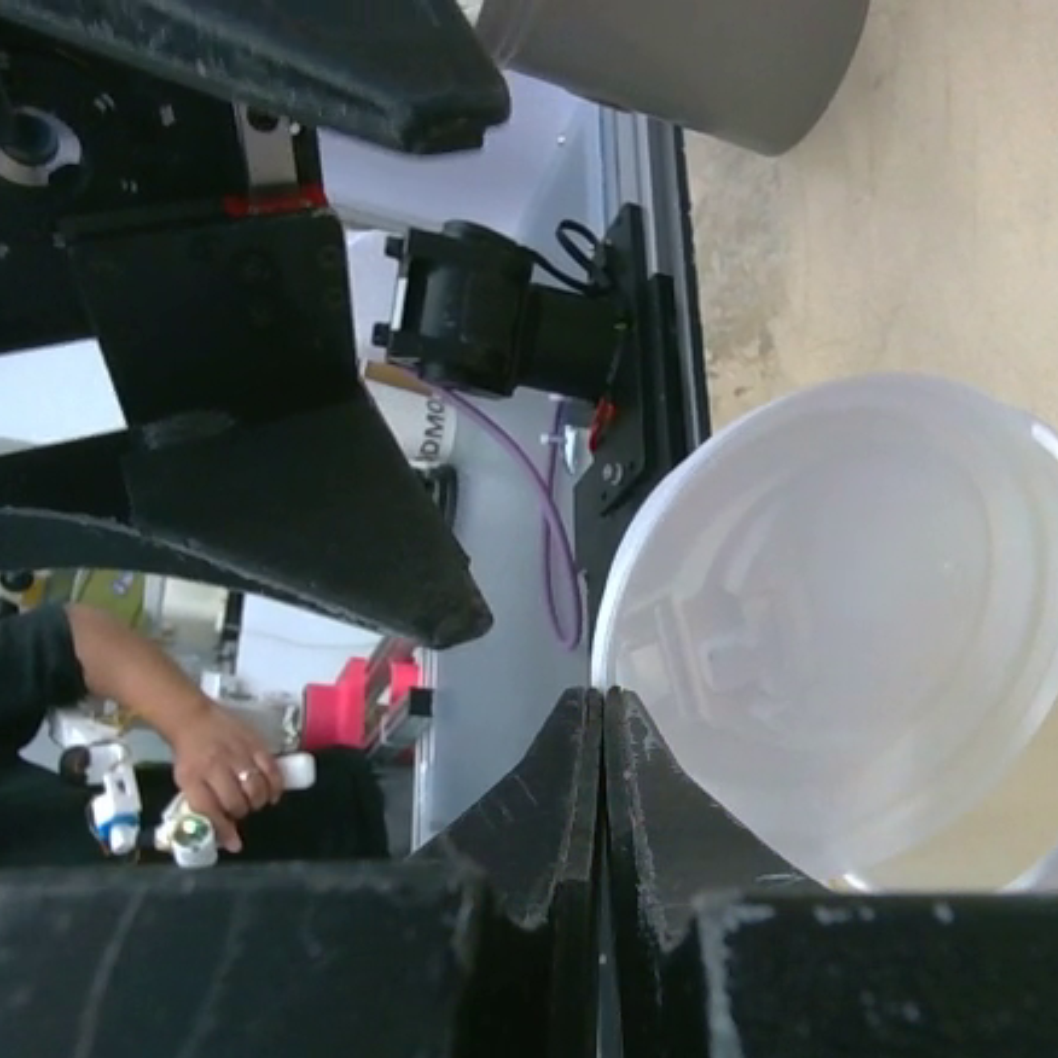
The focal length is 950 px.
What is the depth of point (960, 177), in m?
0.334
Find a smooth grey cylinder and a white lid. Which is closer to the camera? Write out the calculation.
Smooth grey cylinder: pixel (745, 73), depth ≈ 40.7 cm
White lid: pixel (846, 602), depth ≈ 15.8 cm
Comparison: 15.8 < 40.7
Answer: white lid
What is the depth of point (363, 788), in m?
1.101
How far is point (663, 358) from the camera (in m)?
0.546
